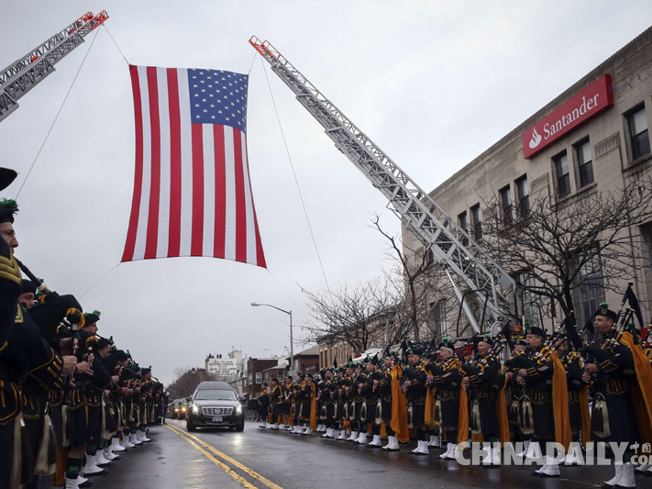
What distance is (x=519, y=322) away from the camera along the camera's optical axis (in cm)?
1554

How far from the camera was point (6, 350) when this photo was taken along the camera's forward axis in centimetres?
403

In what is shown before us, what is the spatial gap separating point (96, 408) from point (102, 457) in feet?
9.21

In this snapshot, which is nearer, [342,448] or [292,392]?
[342,448]

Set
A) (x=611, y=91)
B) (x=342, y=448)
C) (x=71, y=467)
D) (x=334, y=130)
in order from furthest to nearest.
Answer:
(x=334, y=130), (x=611, y=91), (x=342, y=448), (x=71, y=467)

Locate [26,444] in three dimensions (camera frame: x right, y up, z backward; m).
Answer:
(-2.01, -1.34, -4.22)

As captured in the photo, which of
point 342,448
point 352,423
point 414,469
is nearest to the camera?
point 414,469

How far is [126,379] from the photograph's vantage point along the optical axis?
12.9 meters

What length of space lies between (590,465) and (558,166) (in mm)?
15775

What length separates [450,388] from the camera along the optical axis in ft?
39.6

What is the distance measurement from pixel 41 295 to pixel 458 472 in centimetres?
651

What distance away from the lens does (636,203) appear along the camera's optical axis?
731 inches

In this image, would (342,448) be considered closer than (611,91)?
Yes

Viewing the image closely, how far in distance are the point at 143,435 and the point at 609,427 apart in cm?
1551

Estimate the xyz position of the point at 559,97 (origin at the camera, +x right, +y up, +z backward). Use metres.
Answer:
(9.03, 5.67, -23.71)

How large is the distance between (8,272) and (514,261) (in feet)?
59.5

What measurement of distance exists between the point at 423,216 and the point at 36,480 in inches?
785

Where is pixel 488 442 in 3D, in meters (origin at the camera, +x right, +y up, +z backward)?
(2.89, -3.52, -10.94)

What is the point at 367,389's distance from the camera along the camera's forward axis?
632 inches

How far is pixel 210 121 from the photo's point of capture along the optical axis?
51.9 feet

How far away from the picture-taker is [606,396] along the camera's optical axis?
819cm

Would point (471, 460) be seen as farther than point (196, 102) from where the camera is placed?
No

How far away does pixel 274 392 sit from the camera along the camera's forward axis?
89.8ft
